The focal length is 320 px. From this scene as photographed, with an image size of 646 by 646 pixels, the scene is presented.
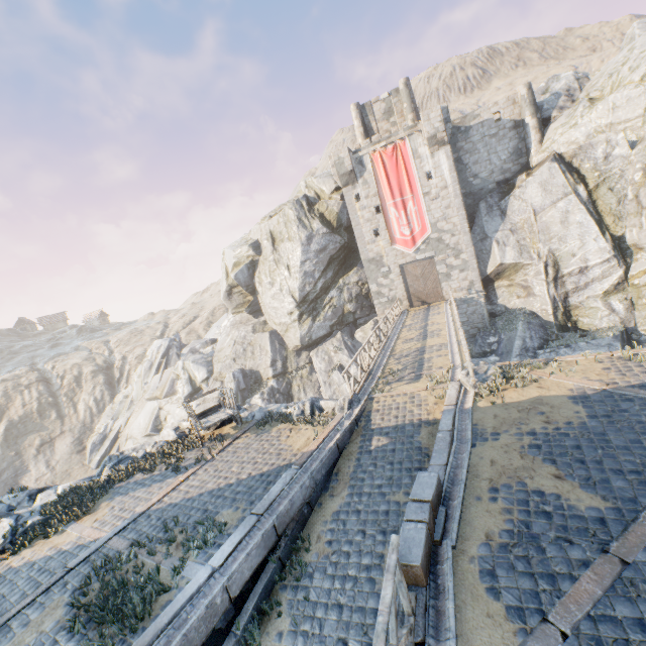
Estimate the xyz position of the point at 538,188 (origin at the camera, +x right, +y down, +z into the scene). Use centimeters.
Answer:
(1619, -1012, 2427)

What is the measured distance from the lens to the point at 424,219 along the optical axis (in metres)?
26.8

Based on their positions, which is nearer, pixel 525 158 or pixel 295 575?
pixel 295 575

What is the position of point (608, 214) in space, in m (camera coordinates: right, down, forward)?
(18.91, -7.20, 21.42)

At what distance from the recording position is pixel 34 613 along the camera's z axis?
661cm

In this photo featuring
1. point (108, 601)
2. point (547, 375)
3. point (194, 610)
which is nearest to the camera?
point (194, 610)

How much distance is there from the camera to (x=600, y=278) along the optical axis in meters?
21.0

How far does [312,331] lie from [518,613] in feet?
91.6

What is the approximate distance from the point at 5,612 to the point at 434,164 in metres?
30.8

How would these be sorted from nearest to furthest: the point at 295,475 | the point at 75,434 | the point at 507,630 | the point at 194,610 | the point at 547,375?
the point at 507,630 < the point at 194,610 < the point at 295,475 < the point at 547,375 < the point at 75,434

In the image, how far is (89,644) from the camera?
5375 millimetres

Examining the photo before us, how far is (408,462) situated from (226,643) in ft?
17.6

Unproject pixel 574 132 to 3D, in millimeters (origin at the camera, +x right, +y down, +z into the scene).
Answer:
(18042, -13631, 23141)

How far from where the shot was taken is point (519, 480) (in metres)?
6.30

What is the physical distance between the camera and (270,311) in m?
34.5

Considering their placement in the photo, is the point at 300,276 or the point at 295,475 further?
the point at 300,276

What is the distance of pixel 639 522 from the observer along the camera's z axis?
4.83 metres

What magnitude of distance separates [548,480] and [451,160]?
999 inches

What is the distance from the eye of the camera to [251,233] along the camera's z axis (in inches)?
1517

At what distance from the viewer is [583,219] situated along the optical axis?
21828 millimetres

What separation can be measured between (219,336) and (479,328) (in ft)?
95.5

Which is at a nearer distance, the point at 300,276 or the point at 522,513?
the point at 522,513

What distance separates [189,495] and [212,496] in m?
0.92
